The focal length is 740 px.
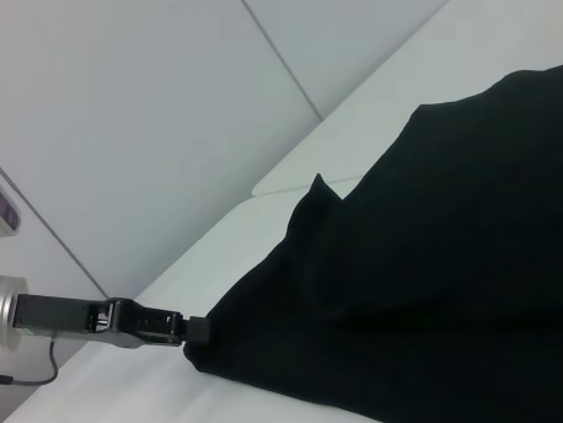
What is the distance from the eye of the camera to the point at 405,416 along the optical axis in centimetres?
40.6

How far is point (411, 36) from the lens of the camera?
1.205m

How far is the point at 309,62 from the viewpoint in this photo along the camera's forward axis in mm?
1112

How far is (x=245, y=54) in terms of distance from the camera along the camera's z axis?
1061 mm

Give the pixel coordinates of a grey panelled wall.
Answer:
[111, 52]

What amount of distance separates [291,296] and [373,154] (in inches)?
10.28

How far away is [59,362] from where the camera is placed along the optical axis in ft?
3.057

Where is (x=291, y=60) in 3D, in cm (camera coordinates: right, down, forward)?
(1.5, -22.3, 109.8)

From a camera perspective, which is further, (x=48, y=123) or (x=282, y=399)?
(x=48, y=123)

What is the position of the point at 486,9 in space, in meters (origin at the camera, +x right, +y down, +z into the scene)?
(0.287, -0.285, 1.056)

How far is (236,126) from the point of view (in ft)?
3.465

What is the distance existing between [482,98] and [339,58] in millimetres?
422

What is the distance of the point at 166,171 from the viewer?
3.308 ft

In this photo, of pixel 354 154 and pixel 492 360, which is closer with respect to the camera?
pixel 492 360

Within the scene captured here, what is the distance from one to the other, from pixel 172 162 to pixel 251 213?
16.4cm

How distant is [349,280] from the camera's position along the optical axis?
0.584 m

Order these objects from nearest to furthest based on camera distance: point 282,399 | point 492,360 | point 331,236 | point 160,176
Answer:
point 492,360
point 282,399
point 331,236
point 160,176

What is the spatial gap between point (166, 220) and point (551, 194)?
1.972 ft
